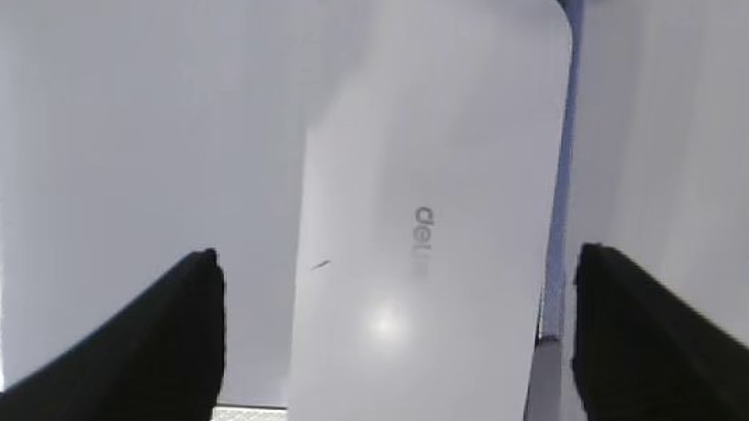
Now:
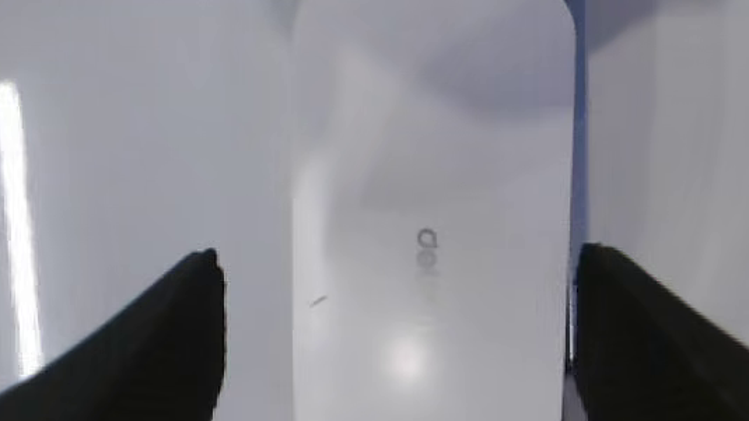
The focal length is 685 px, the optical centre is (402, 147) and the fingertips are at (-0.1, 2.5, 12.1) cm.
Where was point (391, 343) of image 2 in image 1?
[382, 308]
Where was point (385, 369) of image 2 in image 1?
[374, 333]
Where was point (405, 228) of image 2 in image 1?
[404, 206]
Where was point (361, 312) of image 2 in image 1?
[357, 278]
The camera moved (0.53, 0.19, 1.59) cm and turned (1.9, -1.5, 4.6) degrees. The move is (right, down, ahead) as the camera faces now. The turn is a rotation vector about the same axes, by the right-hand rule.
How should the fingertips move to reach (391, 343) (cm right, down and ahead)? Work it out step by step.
Same point in image 1: (382, 308)
Lens distortion: small
Corrected for the turn = (382, 308) rotated by (-1.9, 1.5, -4.6) degrees = (414, 332)
Parallax in x = 414 − 391 = 23 px
Pixels from centre = 414 − 402 = 12 px
Depth = (focal length × move right − pixels from centre × move ahead) / parallax = (685 × 0.53 − 12 × 1.59) / 23 = (363.05 − 19.08) / 23 = 343.97 / 23 = 15.0 cm
Right of the camera = (x − centre x) × depth / focal length = (391 − 402) × 15.0 / 685 = -0.2 cm
Down from the camera = (y − centre y) × depth / focal length = (343 − 147) × 15.0 / 685 = 4.3 cm
Offset = (right, down, depth) − fingertips = (-0.2, 4.3, 15.0) − (-0.1, 2.5, 12.1) = (-0.1, 1.8, 2.9) cm
Between the fingers? no
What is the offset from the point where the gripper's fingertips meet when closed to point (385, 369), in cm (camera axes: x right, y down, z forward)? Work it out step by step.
Same point in image 1: (374, 333)
Lens distortion: small
Corrected for the turn = (374, 333) rotated by (-1.9, 1.5, -4.6) degrees = (408, 358)
Parallax in x = 408 − 385 = 23 px
Pixels from centre = 408 − 402 = 6 px
Depth = (focal length × move right − pixels from centre × move ahead) / parallax = (685 × 0.53 − 6 × 1.59) / 23 = (363.05 − 9.54) / 23 = 353.51 / 23 = 15.4 cm
Right of the camera = (x − centre x) × depth / focal length = (385 − 402) × 15.4 / 685 = -0.4 cm
Down from the camera = (y − centre y) × depth / focal length = (369 − 147) × 15.4 / 685 = 5.0 cm
Offset = (right, down, depth) − fingertips = (-0.4, 5.0, 15.4) − (-0.1, 2.5, 12.1) = (-0.3, 2.5, 3.3) cm
Between the fingers? no
